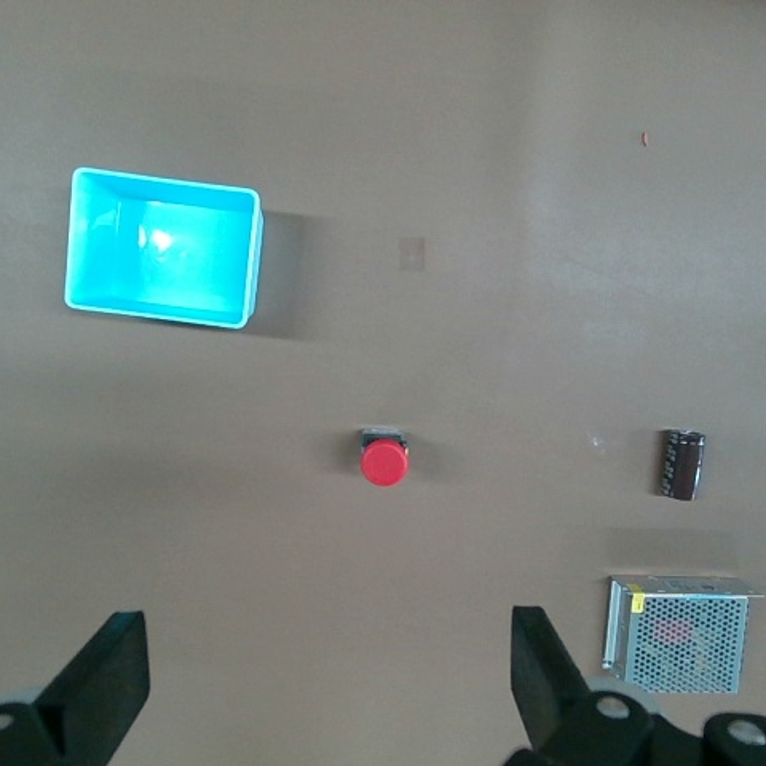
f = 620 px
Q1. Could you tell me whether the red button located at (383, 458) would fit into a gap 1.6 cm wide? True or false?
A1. False.

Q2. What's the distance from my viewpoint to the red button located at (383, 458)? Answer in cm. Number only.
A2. 51.3

